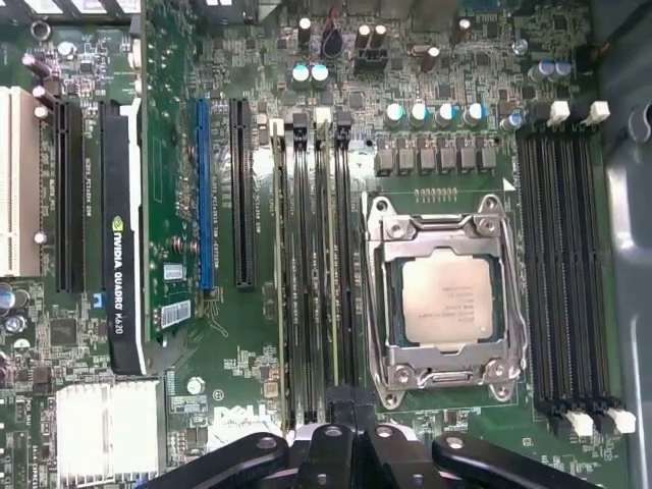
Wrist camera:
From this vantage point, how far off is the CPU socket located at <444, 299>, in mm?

192 mm

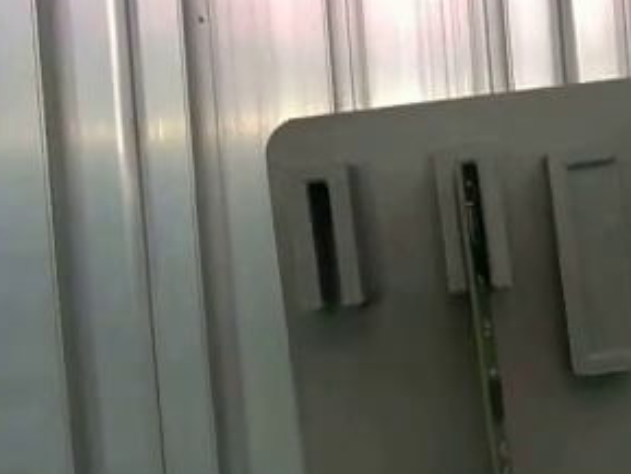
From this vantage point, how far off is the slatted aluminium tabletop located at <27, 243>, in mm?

253 mm

